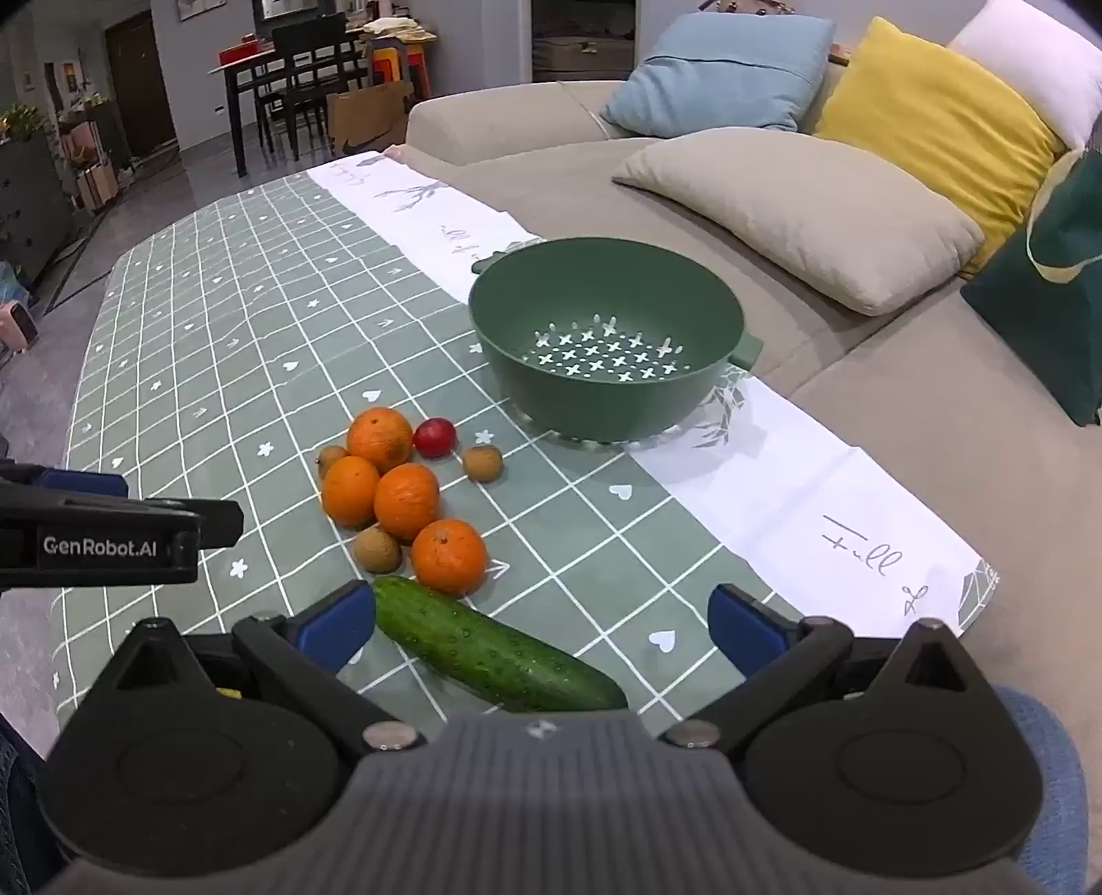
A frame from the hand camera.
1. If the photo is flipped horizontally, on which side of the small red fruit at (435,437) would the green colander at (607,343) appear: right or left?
left
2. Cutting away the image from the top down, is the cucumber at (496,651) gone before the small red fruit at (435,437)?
no
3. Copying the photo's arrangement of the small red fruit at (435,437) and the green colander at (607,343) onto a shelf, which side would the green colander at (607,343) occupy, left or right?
right
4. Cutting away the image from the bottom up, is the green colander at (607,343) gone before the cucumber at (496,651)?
no
